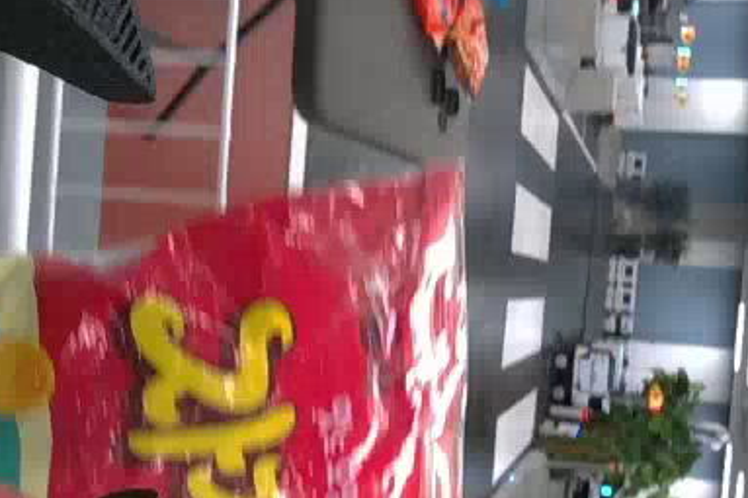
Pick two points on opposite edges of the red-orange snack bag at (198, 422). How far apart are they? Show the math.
Physical span ~ 12.2 cm
Edges: (52, 432), (464, 406)
Span in pixels = sqrt((464 - 52)**2 + (432 - 406)**2) = 413 px
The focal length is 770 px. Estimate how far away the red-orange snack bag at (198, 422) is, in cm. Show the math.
Depth = focal length * physical span / span in pixels = 770 * 12.2 / 413 = 22.7 cm
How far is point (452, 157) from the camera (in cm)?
152.8
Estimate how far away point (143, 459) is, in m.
0.21
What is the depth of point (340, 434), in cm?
22.7
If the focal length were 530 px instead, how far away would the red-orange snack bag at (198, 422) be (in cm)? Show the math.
Depth = focal length * physical span / span in pixels = 530 * 12.2 / 413 = 15.7 cm
